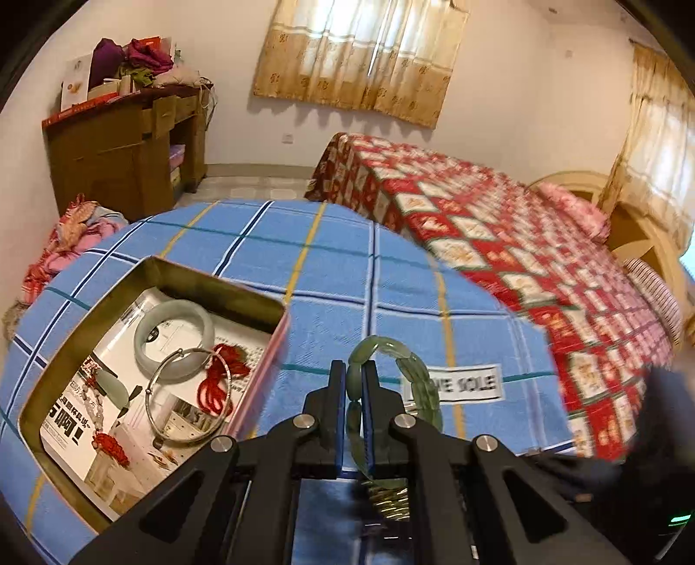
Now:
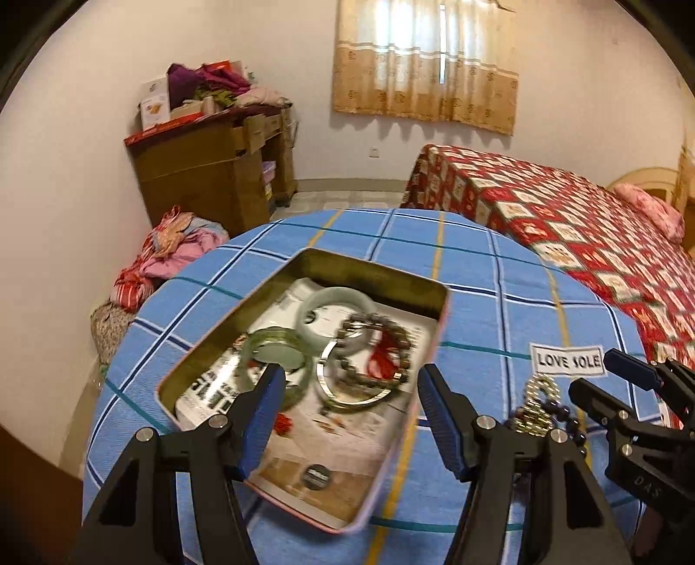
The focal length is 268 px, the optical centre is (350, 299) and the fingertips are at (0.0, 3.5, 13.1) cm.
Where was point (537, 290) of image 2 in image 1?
[420, 297]
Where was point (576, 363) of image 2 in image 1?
[461, 387]
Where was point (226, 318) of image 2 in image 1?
[65, 342]
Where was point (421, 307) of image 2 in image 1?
[264, 322]
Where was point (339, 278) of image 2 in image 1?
[187, 286]
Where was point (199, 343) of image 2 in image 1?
[46, 368]
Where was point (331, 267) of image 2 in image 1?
[176, 275]
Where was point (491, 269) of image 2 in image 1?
[364, 272]
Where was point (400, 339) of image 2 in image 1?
[234, 363]
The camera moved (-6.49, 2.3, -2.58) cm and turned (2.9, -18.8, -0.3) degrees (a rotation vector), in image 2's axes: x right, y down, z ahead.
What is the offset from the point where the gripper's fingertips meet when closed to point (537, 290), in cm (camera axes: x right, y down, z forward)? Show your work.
Same point in image 1: (420, 297)
Lens distortion: too large to triangulate
Depth by eye ~ 26.8 cm
Right of the camera ~ 22.7 cm
Down from the camera ~ -1.2 cm
Offset = (right, down, depth) - fingertips = (22.7, -1.2, 26.8) - (0.0, 3.5, 13.1) = (22.7, -4.7, 13.7) cm
Would closing now pinch that exact spot? no
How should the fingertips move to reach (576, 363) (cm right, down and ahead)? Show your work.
Same point in image 1: (461, 387)
Lens distortion: too large to triangulate
Depth by eye ~ 19.3 cm
Right of the camera ~ 22.8 cm
Down from the camera ~ 6.5 cm
Offset = (right, down, depth) - fingertips = (22.8, 6.5, 19.3) - (0.0, 3.5, 13.1) = (22.8, 3.0, 6.2) cm
Would closing now pinch that exact spot? no
